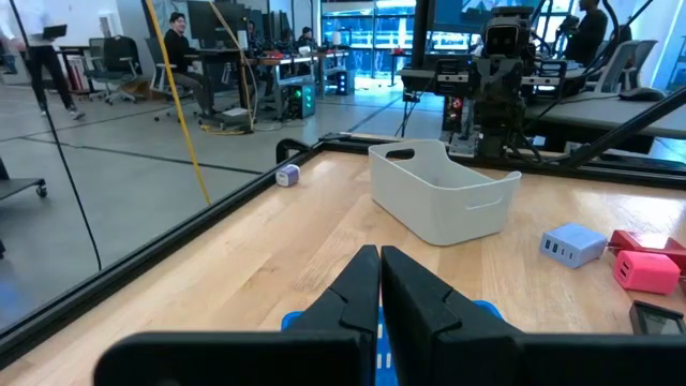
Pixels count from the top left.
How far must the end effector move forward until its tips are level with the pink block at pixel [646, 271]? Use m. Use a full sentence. Counting only the direction the gripper points, the pink block at pixel [646, 271] is ahead of the jaw tips by 0.20 metres.
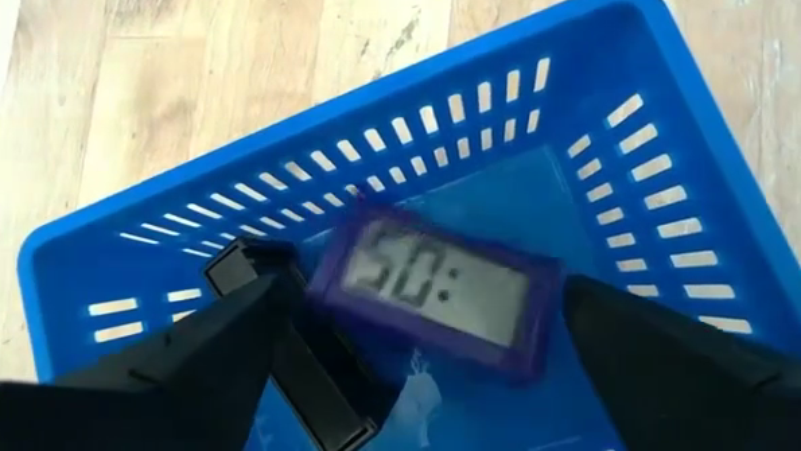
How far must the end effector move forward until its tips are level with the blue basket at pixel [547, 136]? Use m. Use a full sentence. Counting only the direction the gripper points, the blue basket at pixel [547, 136] is ahead of the jaw tips by 0.04 metres.
